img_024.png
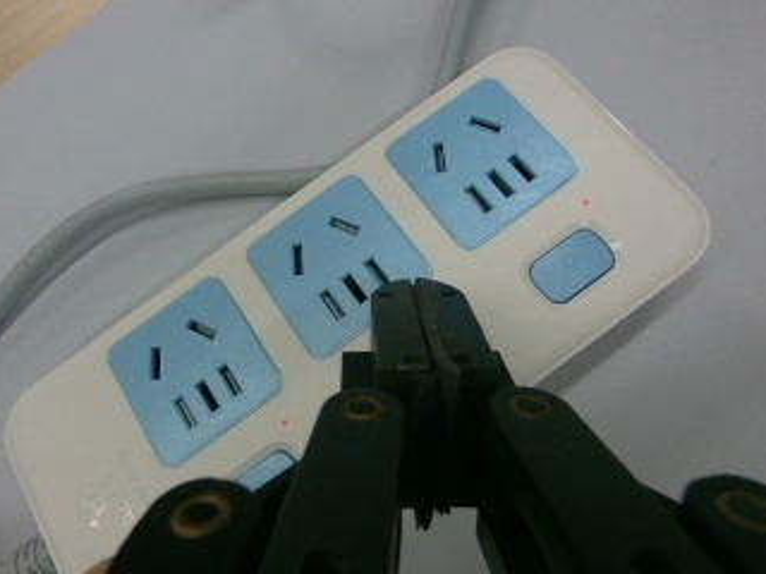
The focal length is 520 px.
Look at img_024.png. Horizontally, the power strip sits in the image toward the right.
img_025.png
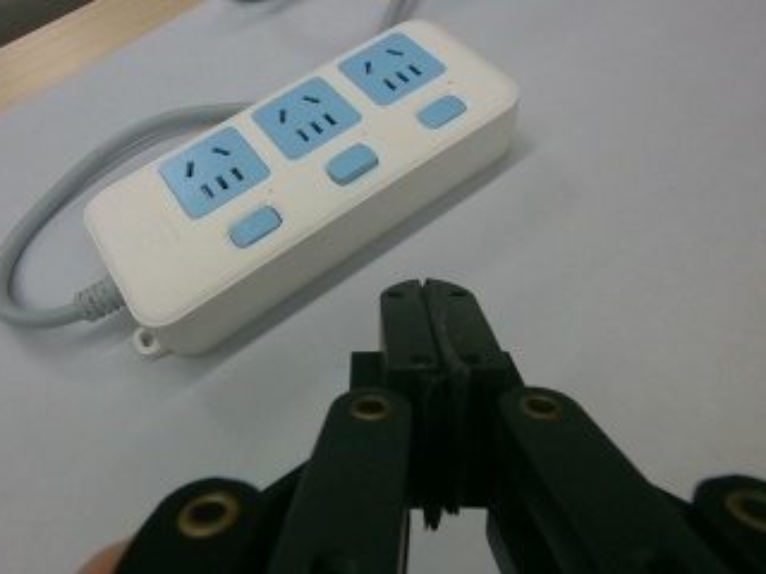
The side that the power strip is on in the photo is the left.
